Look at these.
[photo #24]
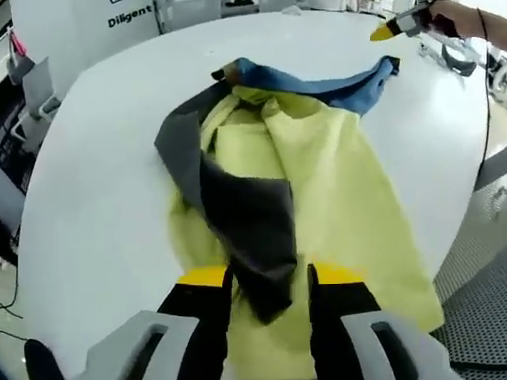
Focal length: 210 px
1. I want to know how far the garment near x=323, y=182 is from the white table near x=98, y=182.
0.258 metres.
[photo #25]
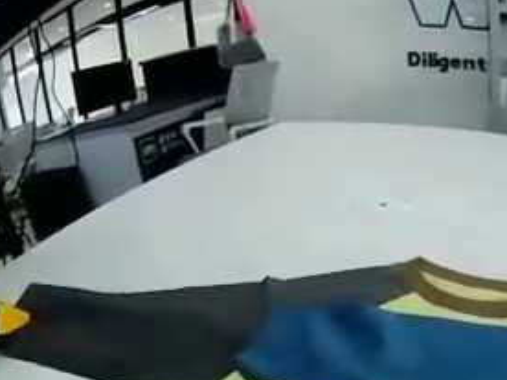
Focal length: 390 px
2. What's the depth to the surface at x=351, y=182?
0.593 metres.
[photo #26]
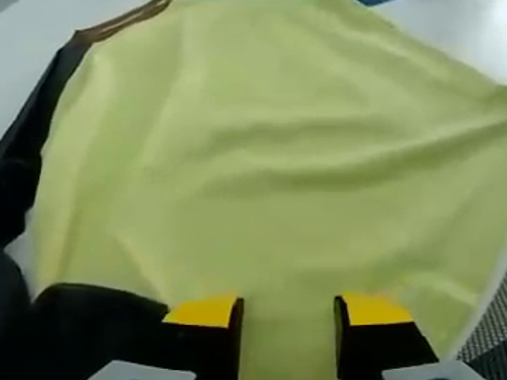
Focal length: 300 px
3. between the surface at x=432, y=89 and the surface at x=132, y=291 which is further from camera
The surface at x=432, y=89.
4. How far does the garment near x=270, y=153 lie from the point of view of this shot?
0.167 metres.
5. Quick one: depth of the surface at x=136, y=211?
0.152 metres.
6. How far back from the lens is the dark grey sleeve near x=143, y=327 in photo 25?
0.309 metres.
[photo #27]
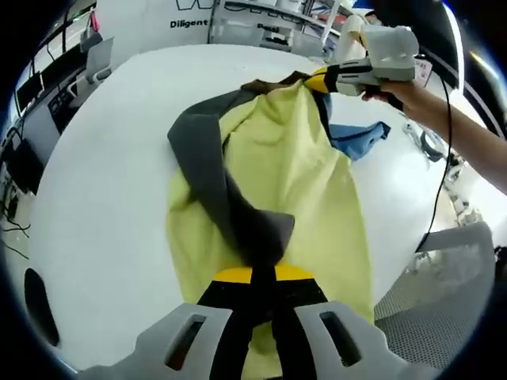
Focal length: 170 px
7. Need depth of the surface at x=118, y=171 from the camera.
0.144 metres.
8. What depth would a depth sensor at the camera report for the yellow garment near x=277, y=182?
0.164 metres.
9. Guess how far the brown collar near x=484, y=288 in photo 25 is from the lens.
0.287 metres.
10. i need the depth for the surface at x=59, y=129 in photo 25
2.613 metres.
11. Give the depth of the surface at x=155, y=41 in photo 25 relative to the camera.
4.002 metres.
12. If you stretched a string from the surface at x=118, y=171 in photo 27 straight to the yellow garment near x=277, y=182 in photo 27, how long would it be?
0.180 metres.
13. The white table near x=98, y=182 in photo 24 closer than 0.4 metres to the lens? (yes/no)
Yes.
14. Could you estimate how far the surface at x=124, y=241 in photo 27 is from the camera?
0.110 metres.
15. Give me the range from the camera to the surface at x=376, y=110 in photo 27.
0.529 metres.
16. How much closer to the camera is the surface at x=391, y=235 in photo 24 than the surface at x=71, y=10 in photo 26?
0.218 metres.
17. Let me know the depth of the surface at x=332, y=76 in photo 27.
0.194 metres.
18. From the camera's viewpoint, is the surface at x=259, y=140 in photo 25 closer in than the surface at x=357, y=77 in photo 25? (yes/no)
Yes.
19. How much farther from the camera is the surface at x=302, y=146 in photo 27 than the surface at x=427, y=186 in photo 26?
0.041 metres.
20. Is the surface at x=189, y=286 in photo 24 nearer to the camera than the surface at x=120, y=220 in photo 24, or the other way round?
The surface at x=189, y=286 in photo 24.
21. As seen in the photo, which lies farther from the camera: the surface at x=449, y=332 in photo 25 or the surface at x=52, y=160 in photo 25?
The surface at x=52, y=160 in photo 25.
